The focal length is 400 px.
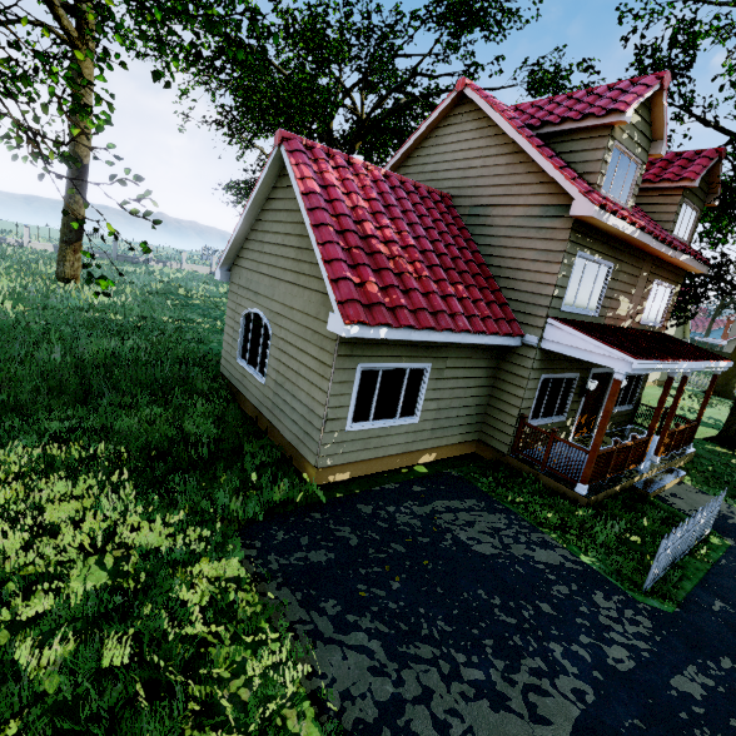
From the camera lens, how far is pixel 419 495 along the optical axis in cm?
816

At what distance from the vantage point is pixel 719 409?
23233mm

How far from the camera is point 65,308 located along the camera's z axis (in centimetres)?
1740

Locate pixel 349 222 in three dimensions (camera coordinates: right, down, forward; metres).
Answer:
(-0.36, -2.89, 7.79)

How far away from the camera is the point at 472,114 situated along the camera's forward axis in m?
10.8

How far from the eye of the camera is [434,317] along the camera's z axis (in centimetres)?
797

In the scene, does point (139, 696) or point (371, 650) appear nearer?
point (139, 696)

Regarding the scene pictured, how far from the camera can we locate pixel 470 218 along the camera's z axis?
35.8 ft

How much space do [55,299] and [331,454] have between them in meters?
16.6

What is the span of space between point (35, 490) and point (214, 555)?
2.90m

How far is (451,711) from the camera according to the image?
4.33m

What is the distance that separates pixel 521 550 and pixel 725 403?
2797cm

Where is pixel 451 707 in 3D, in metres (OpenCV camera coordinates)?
(0.88, 3.58, 4.37)

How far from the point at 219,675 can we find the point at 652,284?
14.3 m

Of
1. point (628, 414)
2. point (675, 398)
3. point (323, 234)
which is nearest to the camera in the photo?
point (323, 234)

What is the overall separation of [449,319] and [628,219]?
5127 mm

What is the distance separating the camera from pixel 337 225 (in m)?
7.65

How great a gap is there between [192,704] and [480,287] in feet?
29.0

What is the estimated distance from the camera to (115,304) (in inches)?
740

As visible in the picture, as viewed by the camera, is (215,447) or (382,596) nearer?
(382,596)

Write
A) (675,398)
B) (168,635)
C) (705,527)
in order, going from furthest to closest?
(675,398), (705,527), (168,635)

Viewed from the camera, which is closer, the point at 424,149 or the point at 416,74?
the point at 424,149

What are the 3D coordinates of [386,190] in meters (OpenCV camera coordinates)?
(0.42, -4.19, 9.32)
